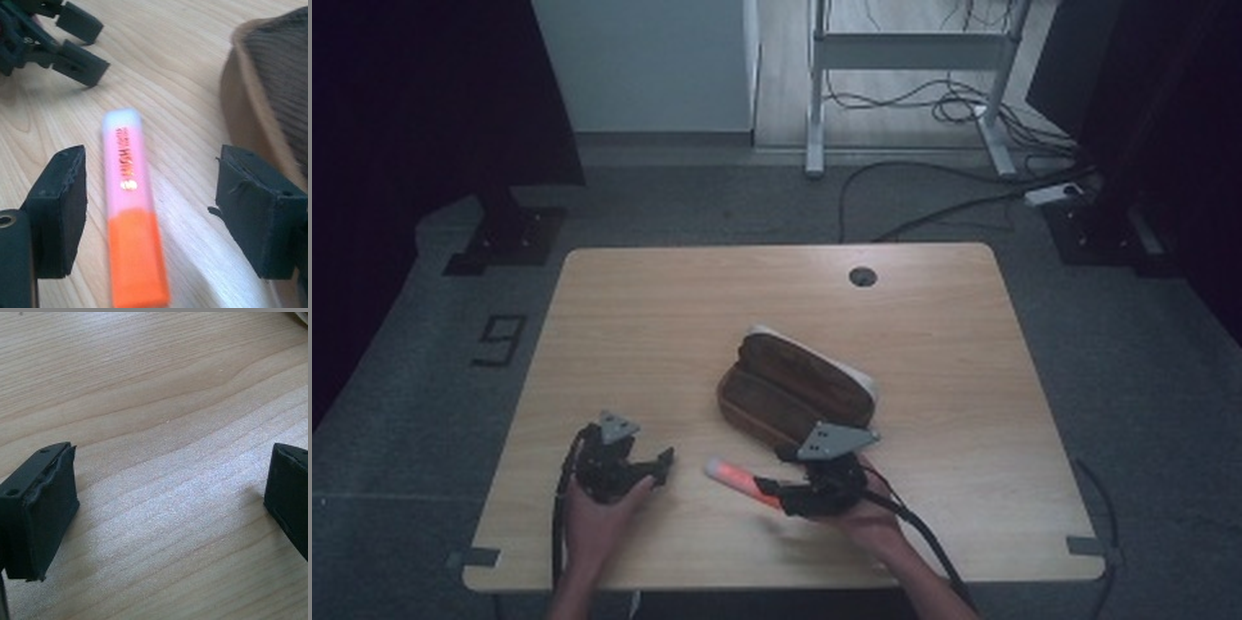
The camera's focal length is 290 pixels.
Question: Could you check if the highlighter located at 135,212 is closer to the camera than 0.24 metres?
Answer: yes

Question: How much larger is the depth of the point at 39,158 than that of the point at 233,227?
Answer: 0.09 metres

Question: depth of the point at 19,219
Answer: 0.07 metres

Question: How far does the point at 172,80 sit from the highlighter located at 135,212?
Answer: 0.13 metres

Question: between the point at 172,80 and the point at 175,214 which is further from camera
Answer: the point at 172,80

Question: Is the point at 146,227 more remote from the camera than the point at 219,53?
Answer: no

